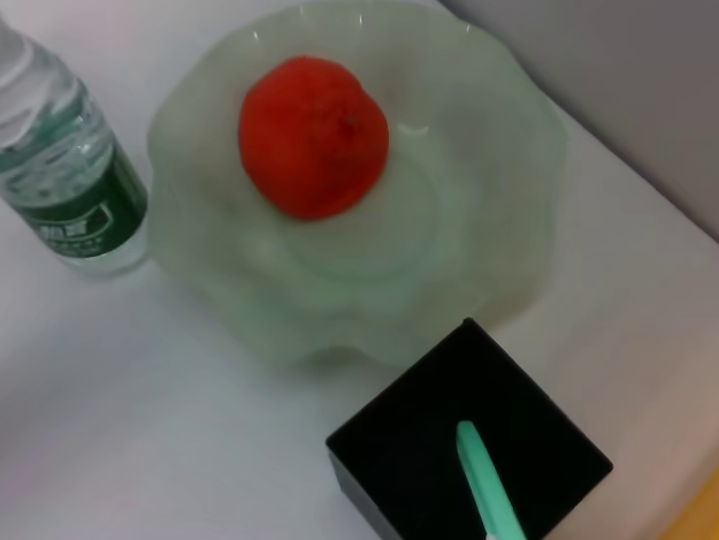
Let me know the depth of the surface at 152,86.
17.7 in
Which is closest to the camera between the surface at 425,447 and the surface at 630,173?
the surface at 425,447
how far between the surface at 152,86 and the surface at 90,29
2.7 in
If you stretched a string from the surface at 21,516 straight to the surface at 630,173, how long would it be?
14.8 in
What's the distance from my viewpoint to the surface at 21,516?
13.4 in
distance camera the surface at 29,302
15.3 in
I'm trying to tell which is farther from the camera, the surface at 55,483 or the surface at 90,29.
the surface at 90,29
